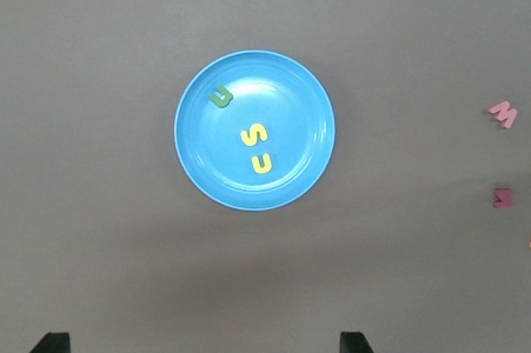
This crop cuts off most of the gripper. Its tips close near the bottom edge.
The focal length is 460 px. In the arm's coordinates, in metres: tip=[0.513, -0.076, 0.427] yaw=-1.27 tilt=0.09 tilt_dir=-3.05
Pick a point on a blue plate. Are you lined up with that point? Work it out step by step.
Blue plate: pixel (253, 120)
Spot straight below the gripper: (233, 161)
Error right in the image ~ 0.026 m
Error up in the image ~ 0.051 m
Image right, in the arm's axes = (cos(yaw), sin(yaw)) = (cos(-1.27), sin(-1.27)) = (0.296, -0.955)
Image up, in the arm's axes = (-sin(yaw), cos(yaw)) = (0.955, 0.296)
Move = error right * image right + error up * image up = 0.026 * (0.296, -0.955) + 0.051 * (0.955, 0.296) = (0.056, -0.010) m
Goal = tip + move = (0.513, -0.076) + (0.056, -0.010) = (0.569, -0.086) m
Distance to move = sqrt(0.056**2 + (-0.010)**2) = 0.057 m
Lined up (within 0.02 m)? 0.057 >= 0.02, so no
